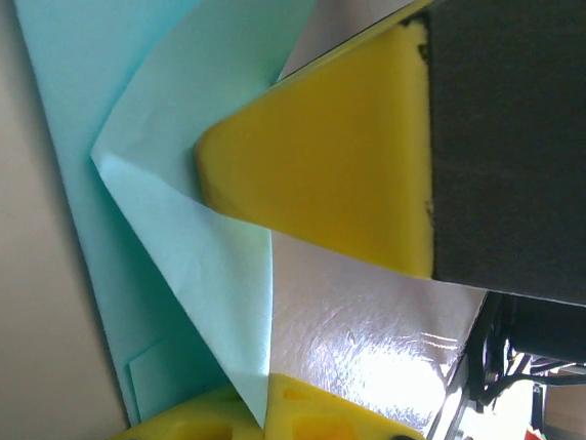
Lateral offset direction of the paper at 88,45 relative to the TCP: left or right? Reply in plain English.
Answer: Relative to the gripper, the paper at 88,45 is on the left.
